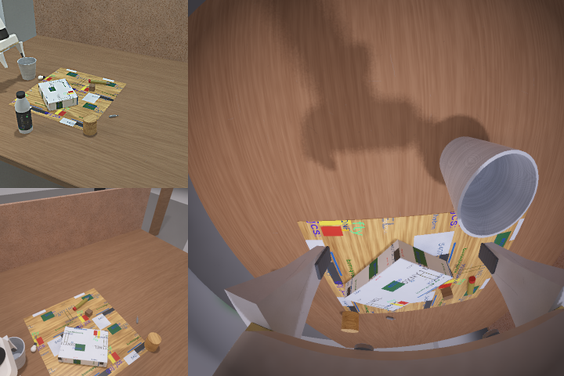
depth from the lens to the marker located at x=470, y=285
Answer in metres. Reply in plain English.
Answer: Close to 0.339 m.
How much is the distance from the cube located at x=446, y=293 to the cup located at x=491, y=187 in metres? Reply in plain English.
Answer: My estimate is 0.308 m.
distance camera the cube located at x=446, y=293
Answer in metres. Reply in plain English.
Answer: The camera is 0.348 m from the cube located at x=446, y=293.
